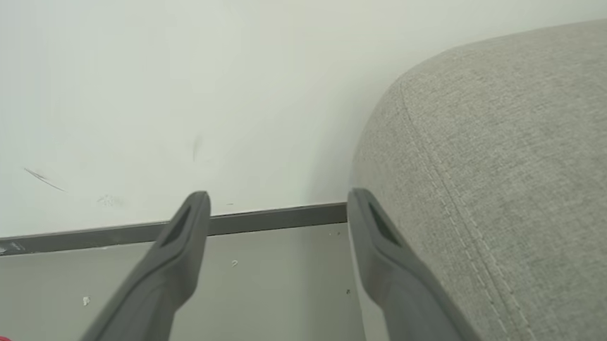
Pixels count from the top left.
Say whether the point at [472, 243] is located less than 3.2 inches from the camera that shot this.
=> No.
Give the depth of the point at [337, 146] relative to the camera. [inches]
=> 18
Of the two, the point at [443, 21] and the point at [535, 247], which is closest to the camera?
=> point at [535, 247]
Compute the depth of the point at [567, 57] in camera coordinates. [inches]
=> 8
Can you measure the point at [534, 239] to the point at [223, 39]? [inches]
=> 13
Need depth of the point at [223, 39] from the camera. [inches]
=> 14
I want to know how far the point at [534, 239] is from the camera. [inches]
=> 6
